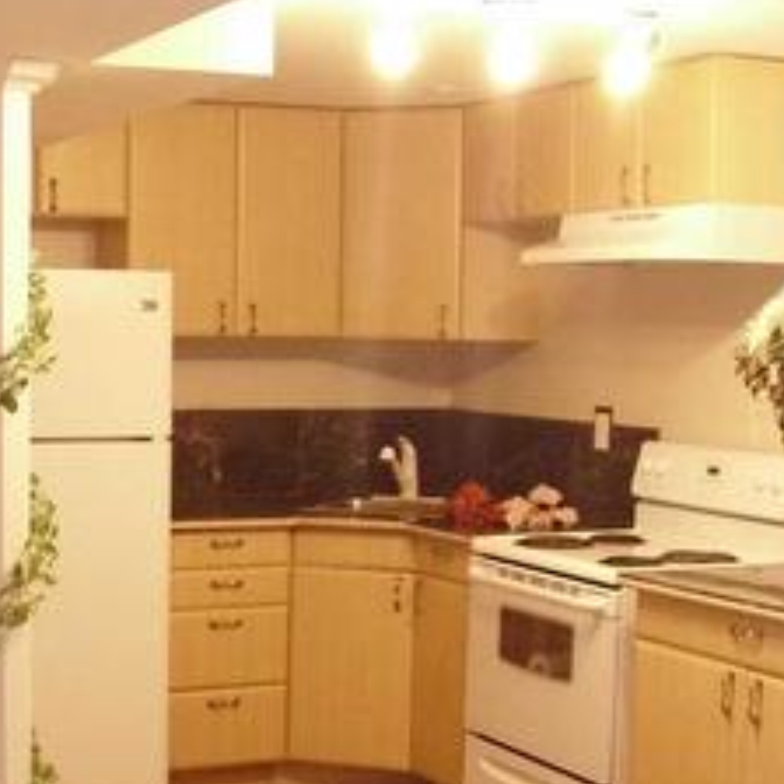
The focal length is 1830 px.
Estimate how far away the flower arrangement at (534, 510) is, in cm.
575.0
